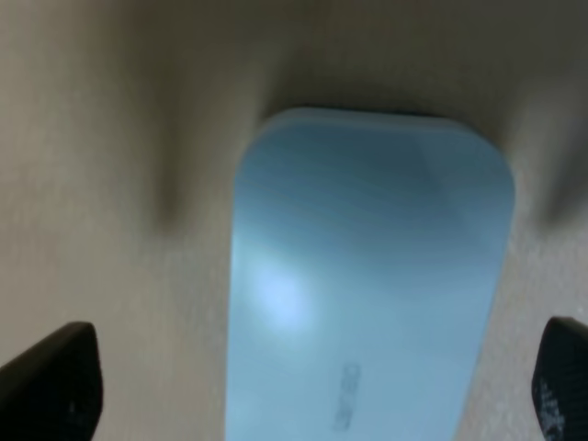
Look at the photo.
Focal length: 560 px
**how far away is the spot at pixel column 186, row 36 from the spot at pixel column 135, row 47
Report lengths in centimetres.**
1.1

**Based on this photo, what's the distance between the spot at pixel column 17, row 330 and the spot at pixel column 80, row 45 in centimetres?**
8.1

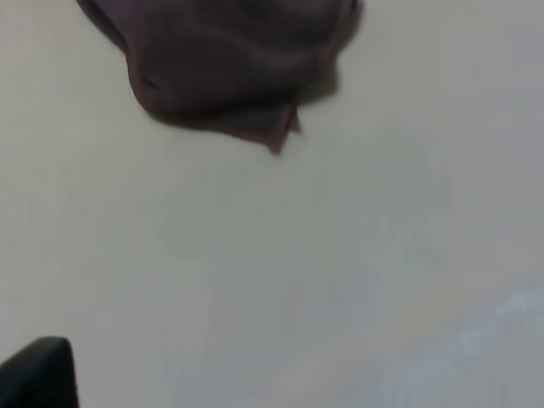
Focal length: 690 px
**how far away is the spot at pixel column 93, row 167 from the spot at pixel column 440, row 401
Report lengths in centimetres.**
23.5

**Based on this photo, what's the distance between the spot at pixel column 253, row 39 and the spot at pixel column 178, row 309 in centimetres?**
17.0

